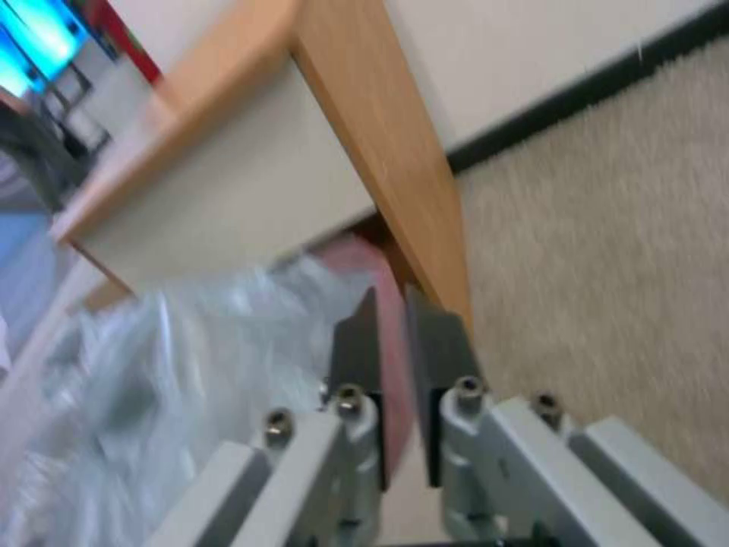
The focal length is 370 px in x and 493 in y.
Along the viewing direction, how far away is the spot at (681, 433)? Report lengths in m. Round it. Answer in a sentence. From where the picture was taken, the spot at (681, 433) is about 0.40 meters away.
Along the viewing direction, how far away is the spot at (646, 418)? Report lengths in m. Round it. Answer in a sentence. From where the picture was taken, the spot at (646, 418) is about 0.42 meters away.
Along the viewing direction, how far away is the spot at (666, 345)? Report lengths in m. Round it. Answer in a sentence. From where the picture was taken, the spot at (666, 345) is about 0.45 meters away.
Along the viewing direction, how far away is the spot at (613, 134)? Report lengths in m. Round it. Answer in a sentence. From where the picture was taken, the spot at (613, 134) is about 0.63 meters away.
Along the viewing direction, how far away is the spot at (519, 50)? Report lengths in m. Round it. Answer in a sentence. From where the picture was taken, the spot at (519, 50) is about 0.64 meters away.
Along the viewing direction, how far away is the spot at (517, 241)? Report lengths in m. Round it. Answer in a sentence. From where the picture was taken, the spot at (517, 241) is about 0.64 meters away.
